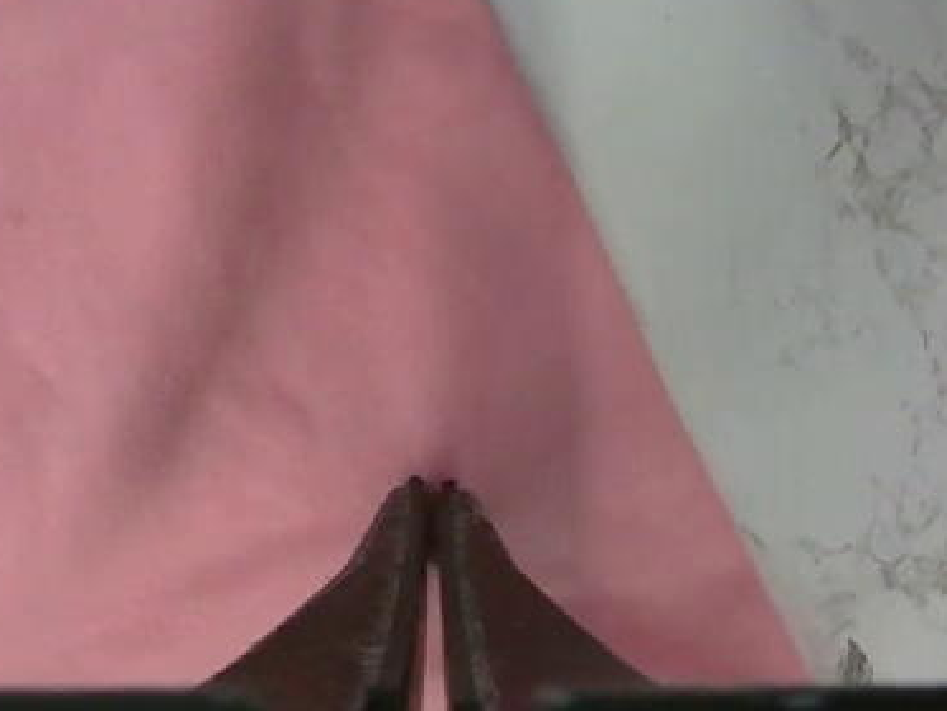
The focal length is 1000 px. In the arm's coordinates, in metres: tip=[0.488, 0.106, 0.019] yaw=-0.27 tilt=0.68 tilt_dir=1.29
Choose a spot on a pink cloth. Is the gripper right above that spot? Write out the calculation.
Pink cloth: pixel (181, 237)
Spot straight below the gripper: (431, 509)
Gap right in the picture ≈ -0.034 m
Gap up in the picture ≈ 0.041 m
Picture right, in the arm's axes = (cos(yaw), sin(yaw)) = (cos(-0.27), sin(-0.27)) = (0.964, -0.267)
Picture up, in the arm's axes = (-sin(yaw), cos(yaw)) = (0.267, 0.964)
Move = gap right × picture right + gap up × picture up = -0.034 × (0.964, -0.267) + 0.041 × (0.267, 0.964) = (-0.022, 0.049) m
Target = tip + move = (0.488, 0.106) + (-0.022, 0.049) = (0.466, 0.155) m
Distance to move = √((-0.022)² + 0.049²) = 0.054 m
Lined up (within 0.02 m)? 0.054 ≥ 0.02, so no
